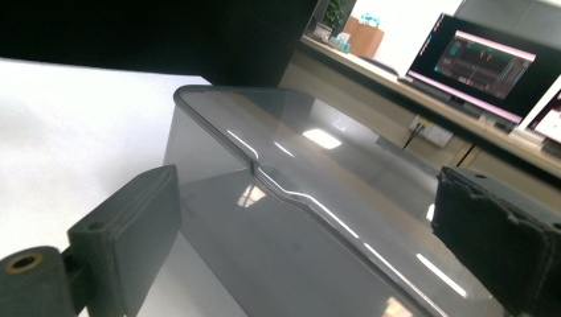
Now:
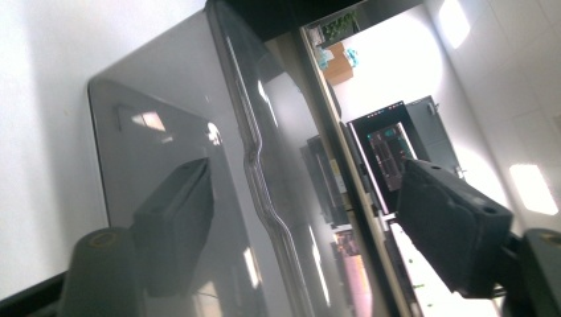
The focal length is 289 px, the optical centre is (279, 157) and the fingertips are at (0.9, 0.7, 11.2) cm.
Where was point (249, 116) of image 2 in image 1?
[238, 144]
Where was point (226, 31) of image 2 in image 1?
[199, 108]
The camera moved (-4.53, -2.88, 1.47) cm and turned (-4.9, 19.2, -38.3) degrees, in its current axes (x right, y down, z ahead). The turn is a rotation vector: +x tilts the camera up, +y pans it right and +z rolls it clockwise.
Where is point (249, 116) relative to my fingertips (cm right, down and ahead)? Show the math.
Match in image 1: (238, 144)
Lens distortion: small
With the camera's turn undone = (238, 144) rotated by (4.9, -19.2, 38.3) degrees = (165, 59)
Shift in x = 165 - 249 = -84 px
Pixels from centre = 165 - 279 = -114 px
Depth = (focal length * move right - pixels from centre * move ahead) / shift = (289 * (-4.53) - (-114) * 1.47) / (-84) = (-1309.17 - (-167.58)) / (-84) = -1141.59 / (-84) = 13.6 cm
Right of the camera = (x - centre x) * depth / focal length = (249 - 279) * 13.6 / 289 = -1.4 cm
Down from the camera = (y - centre y) * depth / focal length = (116 - 157) * 13.6 / 289 = -1.9 cm
From the fingertips = (right, down, depth) - fingertips = (-1.4, -1.9, 13.6) - (0.9, 0.7, 11.2) = (-2.3, -2.6, 2.4) cm
Is that point where the fingertips would close? no
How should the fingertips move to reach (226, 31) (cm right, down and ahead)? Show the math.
Match in image 1: (199, 108)
Lens distortion: small
With the camera's turn undone = (199, 108) rotated by (4.9, -19.2, 38.3) degrees = (152, -6)
Shift in x = 152 - 226 = -74 px
Pixels from centre = 152 - 279 = -127 px
Depth = (focal length * move right - pixels from centre * move ahead) / shift = (289 * (-4.53) - (-127) * 1.47) / (-74) = (-1309.17 - (-186.69)) / (-74) = -1122.48 / (-74) = 15.2 cm
Right of the camera = (x - centre x) * depth / focal length = (226 - 279) * 15.2 / 289 = -2.8 cm
Down from the camera = (y - centre y) * depth / focal length = (31 - 157) * 15.2 / 289 = -6.6 cm
From the fingertips = (right, down, depth) - fingertips = (-2.8, -6.6, 15.2) - (0.9, 0.7, 11.2) = (-3.7, -7.3, 4.0) cm
Is that point where the fingertips would close? no
